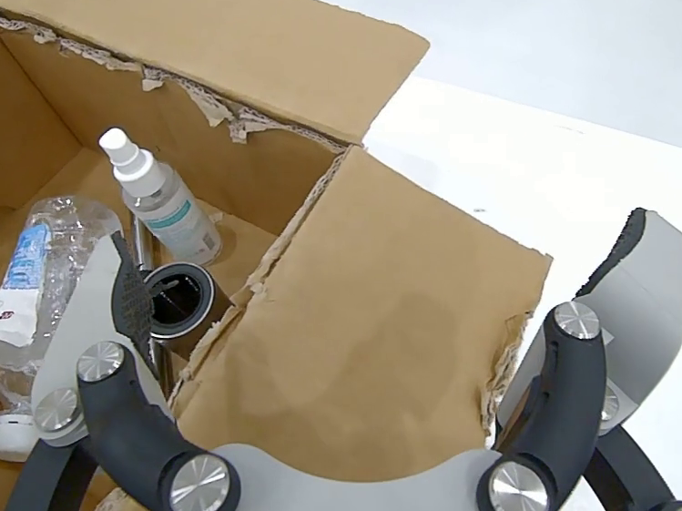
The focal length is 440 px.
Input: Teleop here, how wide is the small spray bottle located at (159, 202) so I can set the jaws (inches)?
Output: 1.5 inches
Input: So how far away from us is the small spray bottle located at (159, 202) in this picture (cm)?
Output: 29.9 centimetres
